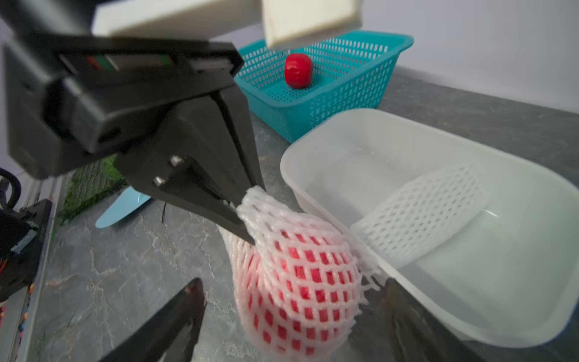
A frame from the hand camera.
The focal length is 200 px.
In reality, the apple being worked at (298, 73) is 6.3 cm wide.
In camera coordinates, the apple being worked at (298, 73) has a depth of 45.9 cm.
